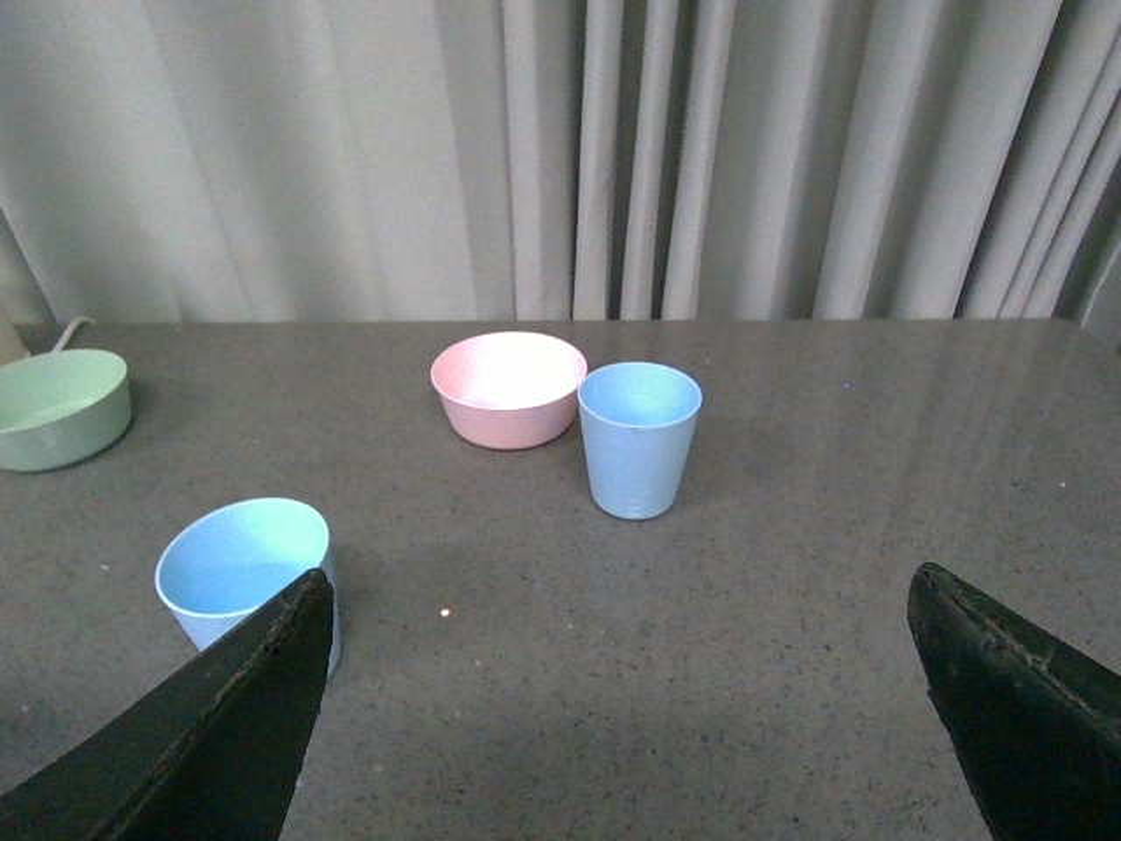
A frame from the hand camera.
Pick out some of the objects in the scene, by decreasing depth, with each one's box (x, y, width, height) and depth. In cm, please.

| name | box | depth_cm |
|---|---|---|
| pink bowl | [431, 331, 156, 119] | 59.1 |
| light green bowl | [0, 349, 131, 122] | 57.1 |
| light blue cup | [578, 361, 124, 159] | 47.7 |
| light blue cup | [154, 498, 188, 178] | 35.4 |

